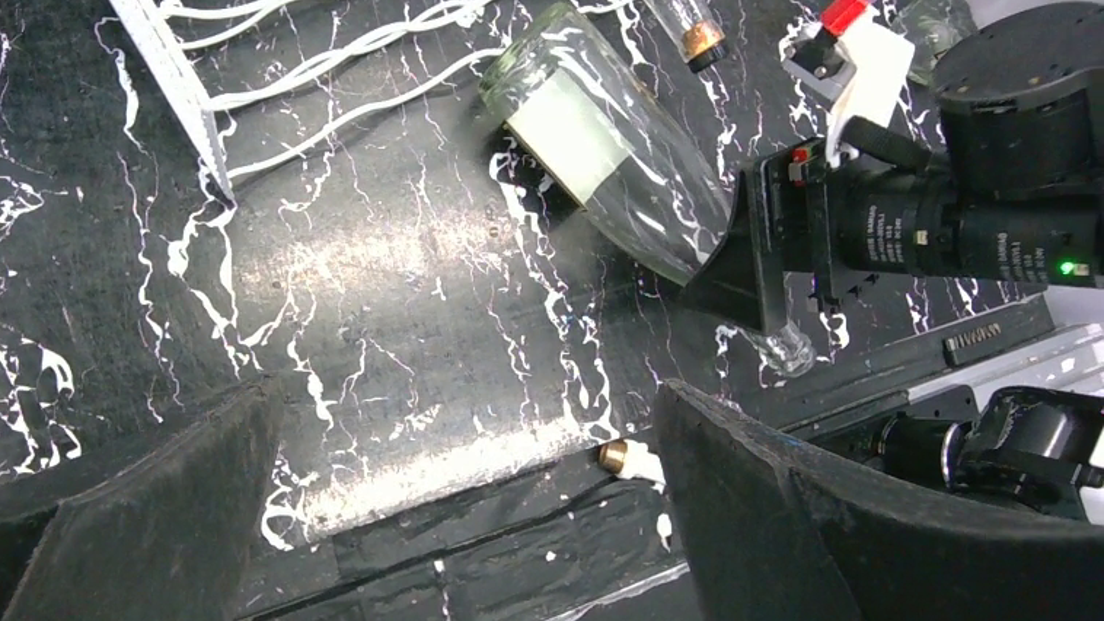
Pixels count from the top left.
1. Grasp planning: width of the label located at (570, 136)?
48 mm
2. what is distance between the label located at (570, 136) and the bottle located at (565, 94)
26 mm
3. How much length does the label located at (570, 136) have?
70 mm
